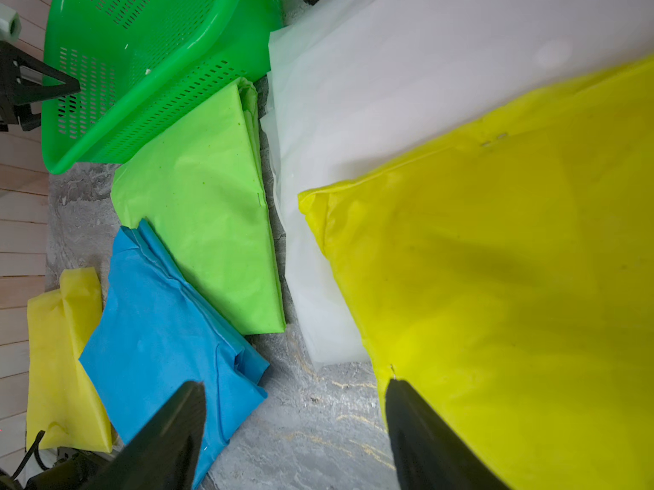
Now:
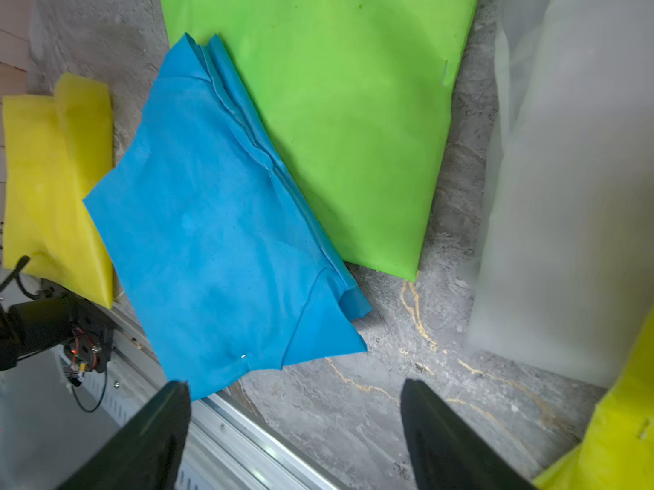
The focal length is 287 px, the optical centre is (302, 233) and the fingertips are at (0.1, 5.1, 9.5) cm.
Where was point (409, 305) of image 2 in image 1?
[294, 352]
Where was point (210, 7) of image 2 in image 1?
[137, 204]
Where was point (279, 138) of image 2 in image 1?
[185, 267]
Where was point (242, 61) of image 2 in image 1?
[158, 229]
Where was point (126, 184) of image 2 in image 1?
[105, 334]
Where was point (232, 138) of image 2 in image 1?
[156, 278]
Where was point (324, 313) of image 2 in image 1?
[228, 379]
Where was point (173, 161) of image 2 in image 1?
[128, 306]
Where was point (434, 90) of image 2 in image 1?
[256, 210]
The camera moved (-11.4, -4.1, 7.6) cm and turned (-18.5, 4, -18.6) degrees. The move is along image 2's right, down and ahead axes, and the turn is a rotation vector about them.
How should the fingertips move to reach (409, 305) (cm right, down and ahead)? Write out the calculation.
Match in image 1: (294, 352)
Lens distortion: small
With the camera's turn undone = (294, 352) rotated by (18.5, -4, 18.6) degrees = (255, 244)
Disparity in x = 255 − 409 = -154 px
Pixels from centre = 255 − 302 = -47 px
Depth = (focal length × move right − pixels from centre × move ahead) / disparity = (287 × (-11.4) − (-47) × 7.6) / (-154) = (-3271.8 − (-357.2)) / (-154) = -2914.6 / (-154) = 18.9 cm
Right of the camera ≈ 7.1 cm
Down from the camera ≈ 4.5 cm
From the fingertips = (right, down, depth) − fingertips = (7.1, 4.5, 18.9) − (0.1, 5.1, 9.5) = (7.0, -0.6, 9.4) cm
Would closing now pinch that exact spot? no
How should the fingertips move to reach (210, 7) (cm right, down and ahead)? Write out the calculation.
Match in image 1: (137, 204)
Lens distortion: small
With the camera's turn undone = (137, 204) rotated by (18.5, -4, 18.6) degrees = (124, 34)
Disparity in x = 124 − 210 = -86 px
Pixels from centre = 124 − 302 = -178 px
Depth = (focal length × move right − pixels from centre × move ahead) / disparity = (287 × (-11.4) − (-178) × 7.6) / (-86) = (-3271.8 − (-1352.8)) / (-86) = -1919 / (-86) = 22.3 cm
Right of the camera ≈ -7.1 cm
Down from the camera ≈ -16.5 cm
From the fingertips = (right, down, depth) − fingertips = (-7.1, -16.5, 22.3) − (0.1, 5.1, 9.5) = (-7.2, -21.6, 12.8) cm
Would closing now pinch that exact spot? no
